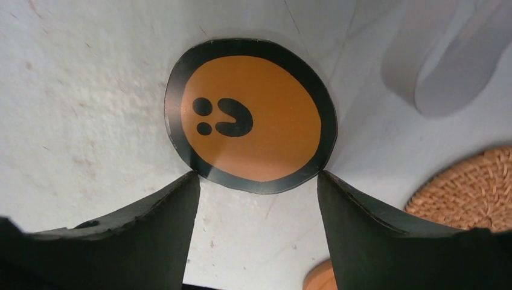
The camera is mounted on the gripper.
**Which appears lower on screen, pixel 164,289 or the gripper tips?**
pixel 164,289

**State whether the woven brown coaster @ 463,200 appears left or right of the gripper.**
right

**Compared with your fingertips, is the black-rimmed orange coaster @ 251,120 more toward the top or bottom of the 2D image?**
top

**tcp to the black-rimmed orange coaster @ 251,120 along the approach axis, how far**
1.0 cm

